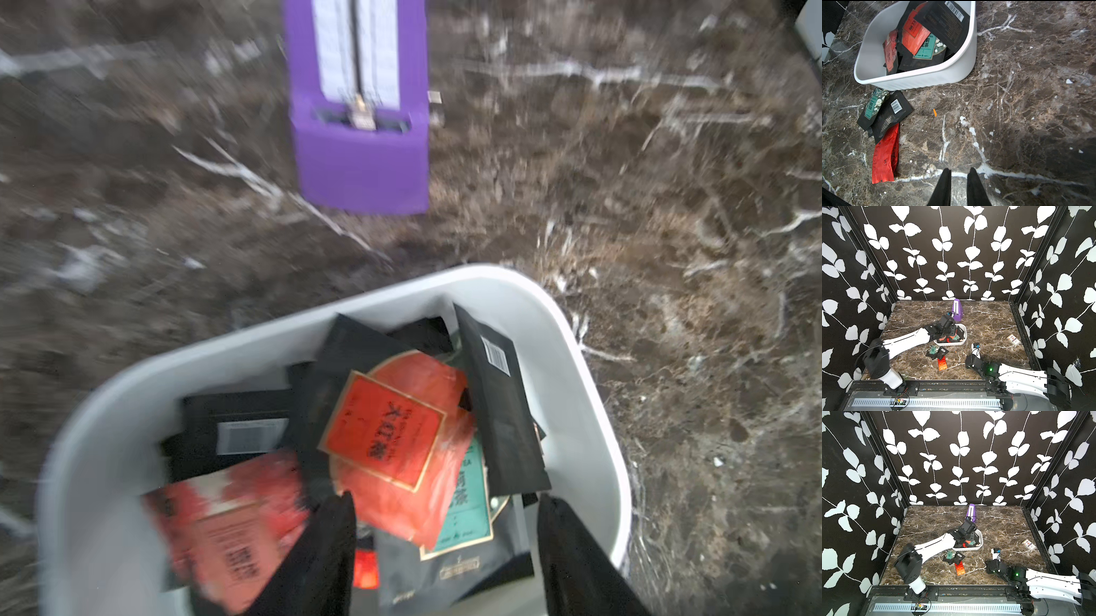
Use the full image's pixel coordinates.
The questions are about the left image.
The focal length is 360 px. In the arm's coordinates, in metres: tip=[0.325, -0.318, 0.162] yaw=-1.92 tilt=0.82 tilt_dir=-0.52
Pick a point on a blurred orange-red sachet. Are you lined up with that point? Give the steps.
Blurred orange-red sachet: pixel (228, 526)
Spot straight below the gripper: (425, 481)
Offset right in the image: about -0.091 m
Offset up in the image: about -0.018 m
Image right, in the arm's axes = (cos(yaw), sin(yaw)) = (cos(-1.92), sin(-1.92)) = (-0.342, -0.940)
Image up, in the arm's axes = (-sin(yaw), cos(yaw)) = (0.940, -0.342)
Move = offset right * image right + offset up * image up = -0.091 * (-0.342, -0.940) + (-0.018) * (0.940, -0.342) = (0.014, 0.092) m
Target = tip + move = (0.325, -0.318) + (0.014, 0.092) = (0.339, -0.226) m
Length of the move = sqrt(0.014^2 + 0.092^2) = 0.093 m
Lined up (within 0.02 m)? 0.093 >= 0.02, so no
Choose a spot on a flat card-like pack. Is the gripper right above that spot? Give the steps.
Flat card-like pack: pixel (384, 429)
Spot straight below the gripper: (425, 481)
Offset right in the image: about -0.021 m
Offset up in the image: about 0.022 m
Image right, in the arm's axes = (cos(yaw), sin(yaw)) = (cos(-1.92), sin(-1.92)) = (-0.342, -0.940)
Image up, in the arm's axes = (-sin(yaw), cos(yaw)) = (0.940, -0.342)
Move = offset right * image right + offset up * image up = -0.021 * (-0.342, -0.940) + 0.022 * (0.940, -0.342) = (0.028, 0.012) m
Target = tip + move = (0.325, -0.318) + (0.028, 0.012) = (0.353, -0.306) m
Length of the move = sqrt(0.028^2 + 0.012^2) = 0.030 m
Lined up (within 0.02 m)? 0.030 >= 0.02, so no
